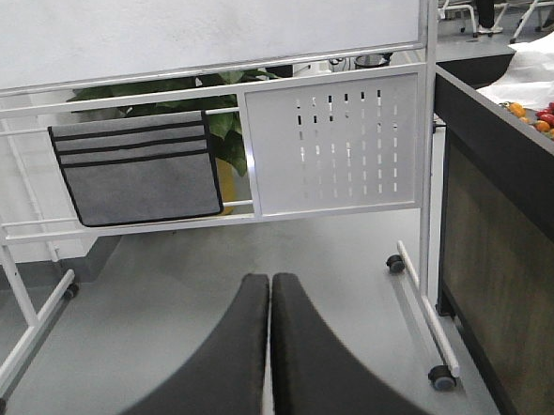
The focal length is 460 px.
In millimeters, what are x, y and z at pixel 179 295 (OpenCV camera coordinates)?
(-346, 313, 1658)

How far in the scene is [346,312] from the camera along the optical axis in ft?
4.88

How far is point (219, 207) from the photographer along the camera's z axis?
1248mm

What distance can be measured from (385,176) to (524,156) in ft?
1.64

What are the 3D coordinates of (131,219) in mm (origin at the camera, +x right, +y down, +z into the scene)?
(-398, 32, 1269)

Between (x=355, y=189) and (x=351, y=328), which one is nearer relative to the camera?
(x=355, y=189)

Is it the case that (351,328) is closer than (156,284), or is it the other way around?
(351,328)

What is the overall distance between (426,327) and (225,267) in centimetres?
75.9

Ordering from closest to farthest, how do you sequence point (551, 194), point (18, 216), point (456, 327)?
point (551, 194)
point (456, 327)
point (18, 216)

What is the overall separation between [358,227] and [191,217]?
2.910 ft

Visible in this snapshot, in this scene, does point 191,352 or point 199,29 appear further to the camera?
point 191,352

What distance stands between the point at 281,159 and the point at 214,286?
0.68m

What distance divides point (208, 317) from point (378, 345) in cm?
54.7

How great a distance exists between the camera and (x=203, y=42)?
1.05 metres

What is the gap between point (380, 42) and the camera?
1053 millimetres

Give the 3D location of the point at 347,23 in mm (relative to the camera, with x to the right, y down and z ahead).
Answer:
(159, -412, 1034)

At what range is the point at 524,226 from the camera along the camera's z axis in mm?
847

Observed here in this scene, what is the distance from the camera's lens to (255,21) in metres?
1.03

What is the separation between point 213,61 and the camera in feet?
3.53

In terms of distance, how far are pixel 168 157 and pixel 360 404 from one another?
3.793 feet

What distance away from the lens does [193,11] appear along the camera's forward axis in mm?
1023

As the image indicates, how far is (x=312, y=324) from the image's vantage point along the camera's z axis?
9.1 cm

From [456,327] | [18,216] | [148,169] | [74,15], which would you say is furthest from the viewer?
[18,216]
